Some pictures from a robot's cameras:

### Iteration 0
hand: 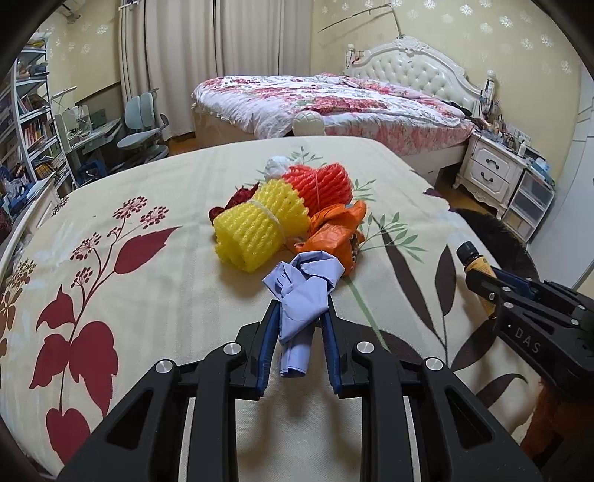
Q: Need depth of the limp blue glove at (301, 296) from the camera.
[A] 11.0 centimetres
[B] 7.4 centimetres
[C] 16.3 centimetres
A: [A] 11.0 centimetres

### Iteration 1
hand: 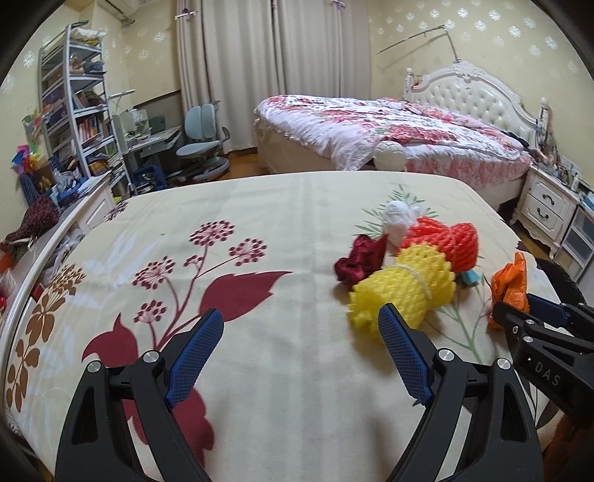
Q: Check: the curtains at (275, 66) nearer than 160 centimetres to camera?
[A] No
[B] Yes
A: [A] No

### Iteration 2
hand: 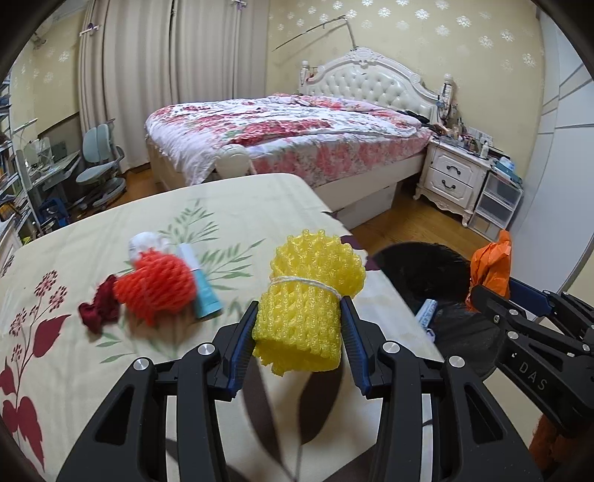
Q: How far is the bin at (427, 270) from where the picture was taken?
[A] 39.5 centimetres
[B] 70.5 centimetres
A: [A] 39.5 centimetres
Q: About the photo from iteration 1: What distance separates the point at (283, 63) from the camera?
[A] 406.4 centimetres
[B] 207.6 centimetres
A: [B] 207.6 centimetres
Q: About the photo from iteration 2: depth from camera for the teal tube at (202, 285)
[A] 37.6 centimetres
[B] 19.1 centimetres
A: [B] 19.1 centimetres
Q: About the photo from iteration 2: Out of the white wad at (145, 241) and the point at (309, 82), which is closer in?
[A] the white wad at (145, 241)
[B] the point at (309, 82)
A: [A] the white wad at (145, 241)
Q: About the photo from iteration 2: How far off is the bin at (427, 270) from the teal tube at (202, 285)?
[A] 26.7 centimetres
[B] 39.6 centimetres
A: [B] 39.6 centimetres
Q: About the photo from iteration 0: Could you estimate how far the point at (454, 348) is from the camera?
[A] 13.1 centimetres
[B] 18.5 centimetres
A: [A] 13.1 centimetres
